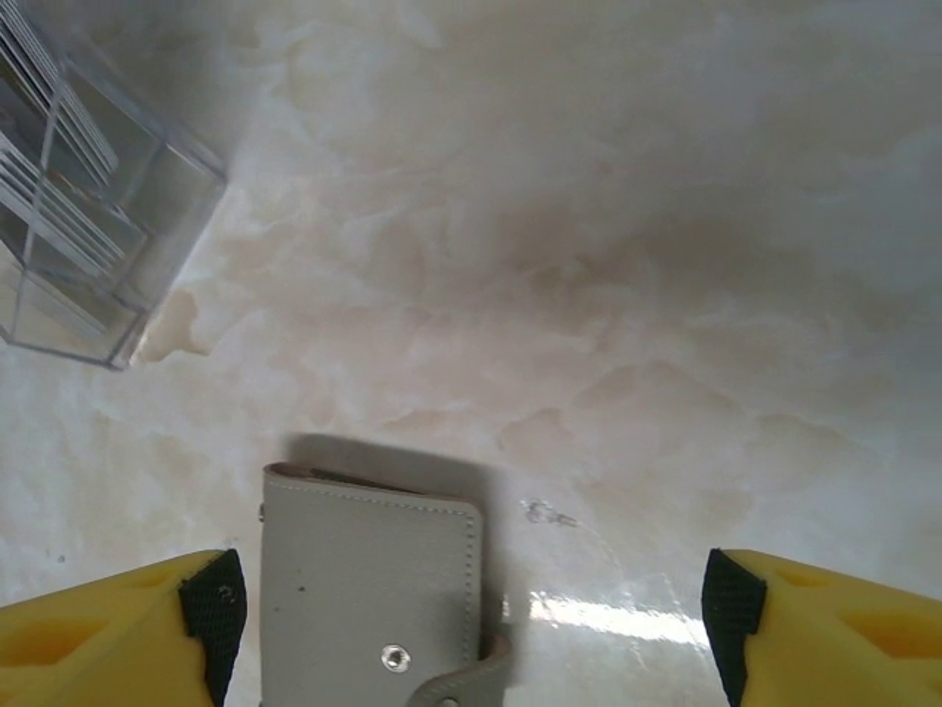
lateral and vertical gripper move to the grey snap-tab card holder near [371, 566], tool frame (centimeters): 3.1 left and 6.2 down
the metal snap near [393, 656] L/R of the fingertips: left
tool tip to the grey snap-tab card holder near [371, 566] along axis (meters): 0.064
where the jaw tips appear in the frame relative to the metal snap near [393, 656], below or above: above
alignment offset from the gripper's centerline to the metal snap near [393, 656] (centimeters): 2.5 left and 9.1 down
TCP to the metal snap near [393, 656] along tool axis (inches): 2.1
